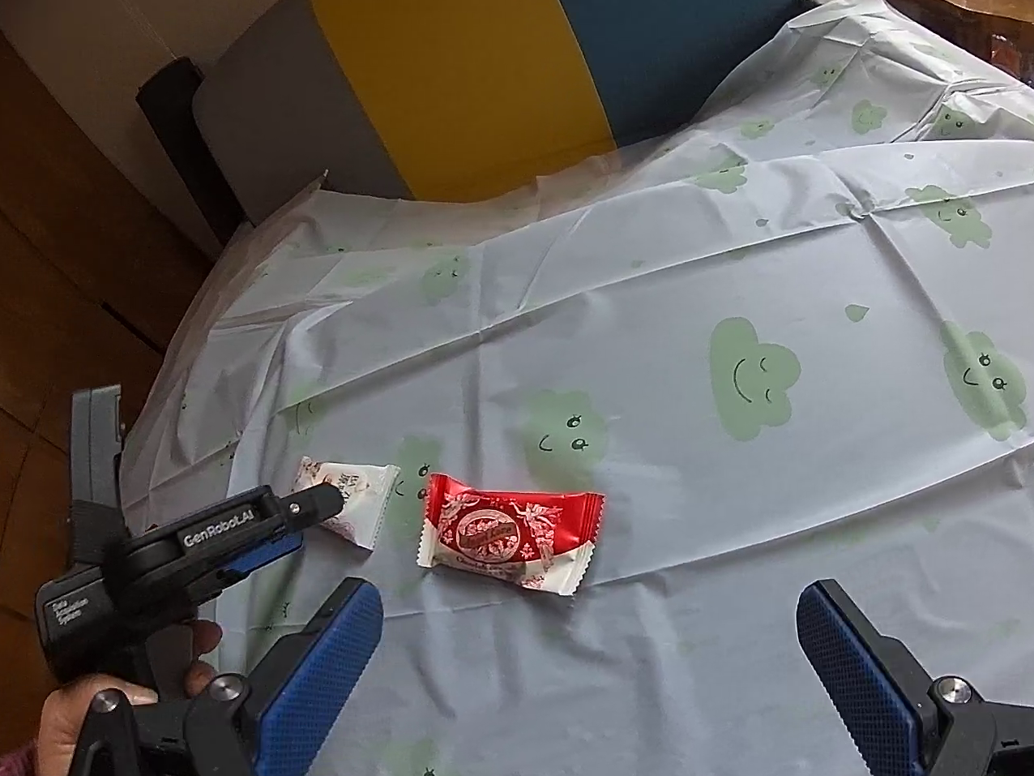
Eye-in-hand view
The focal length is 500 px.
Starting at the smaller white packet at pixel [365, 485] in the picture, which direction, left or right, leads horizontally to the red-and-white packet at pixel [531, 540]?
Answer:
right
Which way should I push the smaller white packet at pixel [365, 485] to get it closer to the red-and-white packet at pixel [531, 540]: left or right, from the camera's view?
Answer:
right
